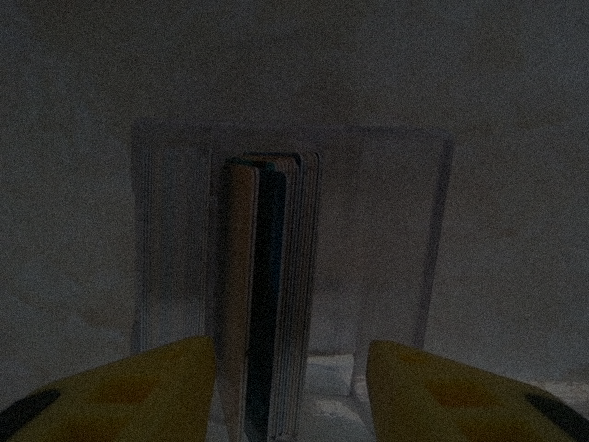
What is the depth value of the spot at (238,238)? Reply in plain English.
I'd say 10.3cm.
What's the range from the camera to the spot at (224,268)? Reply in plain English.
About 11.2cm from the camera.
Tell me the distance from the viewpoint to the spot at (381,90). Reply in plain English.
14.9cm, roughly.
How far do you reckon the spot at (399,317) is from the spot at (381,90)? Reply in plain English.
Somewhere around 9.8cm.
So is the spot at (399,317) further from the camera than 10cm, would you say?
Yes.
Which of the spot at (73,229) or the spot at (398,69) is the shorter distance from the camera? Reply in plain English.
The spot at (398,69), it seems.
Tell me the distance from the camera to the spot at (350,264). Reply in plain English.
About 16.2cm.
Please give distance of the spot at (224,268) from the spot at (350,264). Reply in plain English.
Roughly 6.9cm in a straight line.
